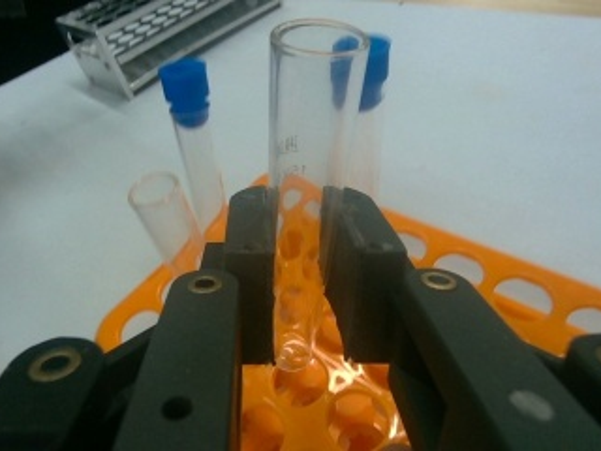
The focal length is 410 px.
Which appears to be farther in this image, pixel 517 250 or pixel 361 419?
pixel 517 250

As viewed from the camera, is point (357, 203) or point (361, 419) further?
point (361, 419)

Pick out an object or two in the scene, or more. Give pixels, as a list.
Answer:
- orange plastic tube rack [472,273]
- shorter uncapped clear tube [156,213]
- uncapped clear glass test tube [312,141]

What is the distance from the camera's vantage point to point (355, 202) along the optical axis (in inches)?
3.86

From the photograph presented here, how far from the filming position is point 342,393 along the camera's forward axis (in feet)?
0.440

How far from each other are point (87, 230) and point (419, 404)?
0.278 m

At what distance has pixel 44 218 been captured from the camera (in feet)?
0.997

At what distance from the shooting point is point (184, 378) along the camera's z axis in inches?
2.06

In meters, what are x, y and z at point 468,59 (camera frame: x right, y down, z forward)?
(0.141, -0.140, 0.354)

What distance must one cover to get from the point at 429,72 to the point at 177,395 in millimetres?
358

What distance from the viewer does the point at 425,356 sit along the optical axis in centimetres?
6.6

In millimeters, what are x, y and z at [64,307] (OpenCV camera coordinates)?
(-145, 50, 239)

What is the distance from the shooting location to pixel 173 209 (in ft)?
0.367

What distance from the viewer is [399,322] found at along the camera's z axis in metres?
0.079

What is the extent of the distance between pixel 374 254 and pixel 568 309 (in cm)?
10.0

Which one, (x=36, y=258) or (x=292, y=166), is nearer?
(x=292, y=166)

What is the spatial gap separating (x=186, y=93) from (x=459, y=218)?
0.553 feet

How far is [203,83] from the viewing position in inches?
5.31
